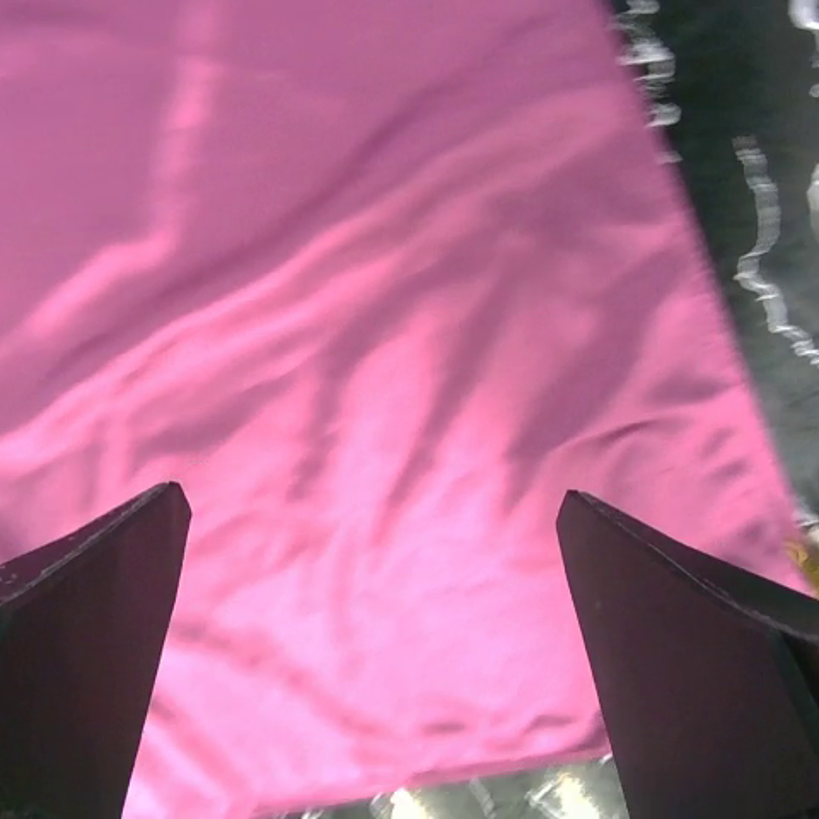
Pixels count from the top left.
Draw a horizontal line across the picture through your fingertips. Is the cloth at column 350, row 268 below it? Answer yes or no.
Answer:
no
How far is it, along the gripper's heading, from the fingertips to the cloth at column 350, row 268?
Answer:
13.0 centimetres
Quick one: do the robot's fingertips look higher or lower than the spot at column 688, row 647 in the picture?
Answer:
higher
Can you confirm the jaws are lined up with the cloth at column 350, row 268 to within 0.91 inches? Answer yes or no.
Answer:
no
